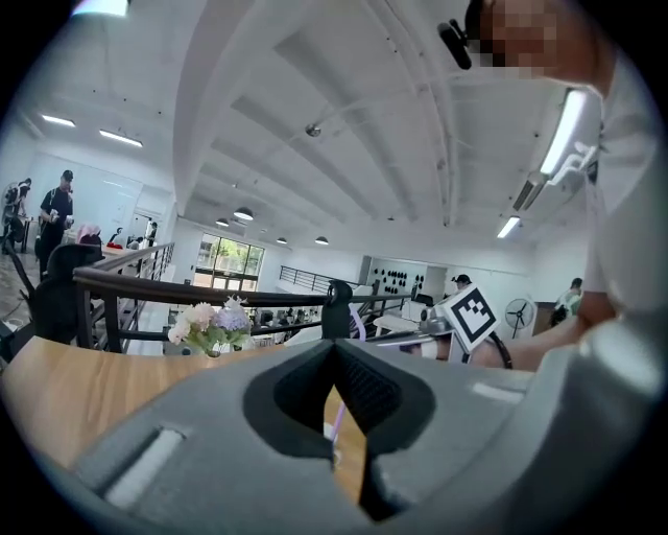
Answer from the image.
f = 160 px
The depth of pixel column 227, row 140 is 2.73 m.
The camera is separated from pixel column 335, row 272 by 6.68 m.
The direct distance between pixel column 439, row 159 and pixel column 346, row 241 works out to 4.71 m.
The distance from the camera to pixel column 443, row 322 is 0.17 m.
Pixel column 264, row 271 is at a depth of 7.22 m.
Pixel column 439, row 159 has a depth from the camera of 2.14 m.
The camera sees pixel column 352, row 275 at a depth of 6.37 m.
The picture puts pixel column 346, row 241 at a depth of 6.56 m.
